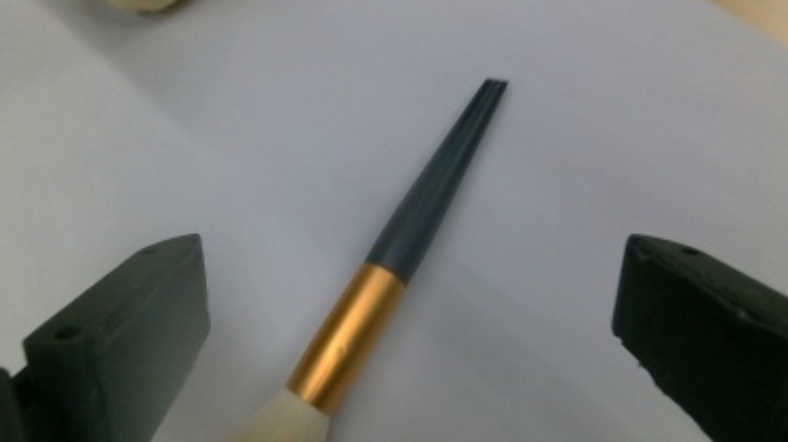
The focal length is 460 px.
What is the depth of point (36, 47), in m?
0.200
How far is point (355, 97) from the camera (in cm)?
18.9
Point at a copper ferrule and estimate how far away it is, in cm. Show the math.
Pixel: (342, 346)
Edges: (308, 400), (386, 273)
Size in pixels = √((386 − 308)² + (400 − 273)²) = 149 px
True size ≈ 4.4 cm
Depth = focal length × true size ÷ size in pixels = 460 × 4.4 ÷ 149 = 13.6 cm
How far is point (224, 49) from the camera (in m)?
0.198
